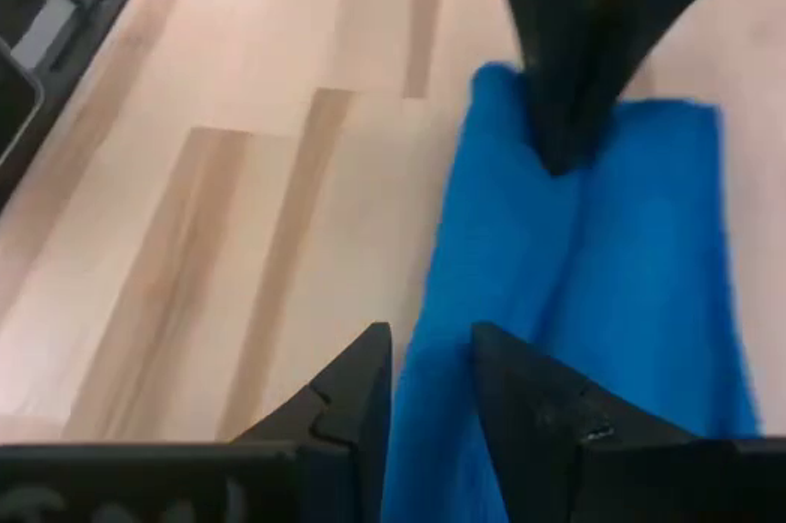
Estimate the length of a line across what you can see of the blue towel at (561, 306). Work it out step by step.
Physical size ~ 8.6 cm
Endpoints: (427, 291), (732, 327)
Size in the image = sqrt((732 - 427)**2 + (327 - 291)**2) = 307 px
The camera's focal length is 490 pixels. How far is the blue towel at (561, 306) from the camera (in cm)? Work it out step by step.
Distance = focal length * physical size / size in the image = 490 * 8.6 / 307 = 13.7 cm
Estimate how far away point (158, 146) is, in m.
0.175
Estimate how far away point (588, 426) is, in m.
0.060
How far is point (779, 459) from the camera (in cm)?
3.4
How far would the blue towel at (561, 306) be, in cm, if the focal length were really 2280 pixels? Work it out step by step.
Distance = focal length * physical size / size in the image = 2280 * 8.6 / 307 = 63.9 cm
